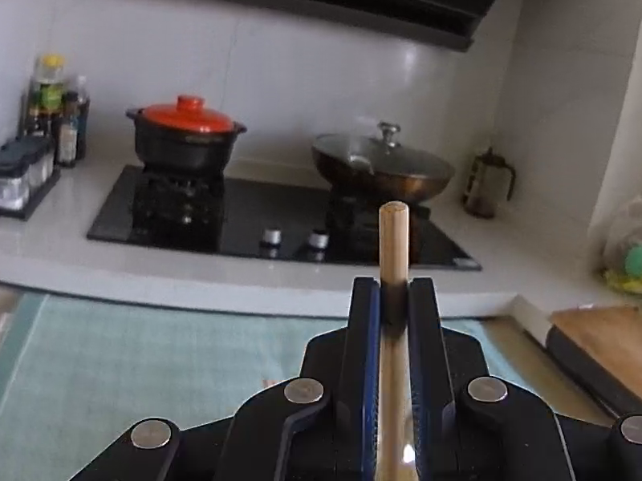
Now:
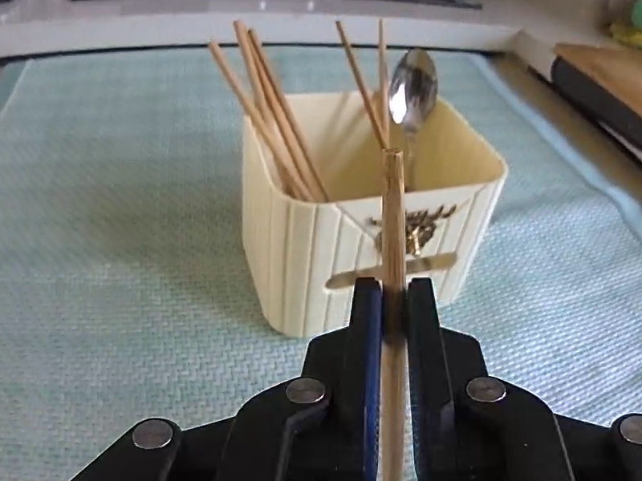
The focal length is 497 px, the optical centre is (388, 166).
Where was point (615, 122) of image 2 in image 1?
[604, 393]
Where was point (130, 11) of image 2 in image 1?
[145, 266]
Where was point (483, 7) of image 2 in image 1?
[483, 268]
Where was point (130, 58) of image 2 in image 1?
[144, 316]
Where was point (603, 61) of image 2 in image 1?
[595, 327]
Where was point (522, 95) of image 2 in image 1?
[517, 366]
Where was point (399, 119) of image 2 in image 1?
[405, 458]
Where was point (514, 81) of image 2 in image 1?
[509, 349]
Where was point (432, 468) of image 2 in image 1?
on the gripper
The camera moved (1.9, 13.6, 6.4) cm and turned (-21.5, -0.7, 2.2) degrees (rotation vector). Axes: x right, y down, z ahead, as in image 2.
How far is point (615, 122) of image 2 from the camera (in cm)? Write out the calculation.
In image 1: (604, 393)
Lens distortion: too large to triangulate
Depth by eye ≈ 66.3 cm
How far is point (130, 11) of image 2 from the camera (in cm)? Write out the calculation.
In image 1: (145, 266)
Lens distortion: too large to triangulate
Depth by eye ≈ 63.8 cm
